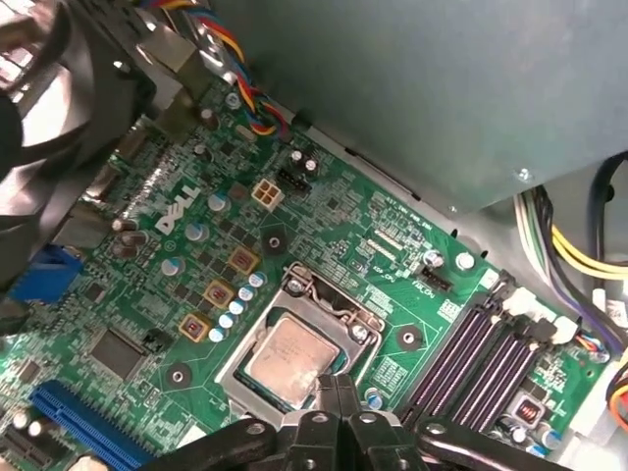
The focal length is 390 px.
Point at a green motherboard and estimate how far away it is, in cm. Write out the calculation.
Position in the image: (335, 223)
Edge pixels: (148, 451), (342, 160)
Span in pixels = √((342 − 148)² + (451 − 160)²) = 350 px
Physical span ≈ 15.9 cm
Distance = focal length × physical span ÷ span in pixels = 390 × 15.9 ÷ 350 = 17.7 cm
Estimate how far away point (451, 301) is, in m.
0.177
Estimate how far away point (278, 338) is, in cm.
16.9
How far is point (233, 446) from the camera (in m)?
0.093
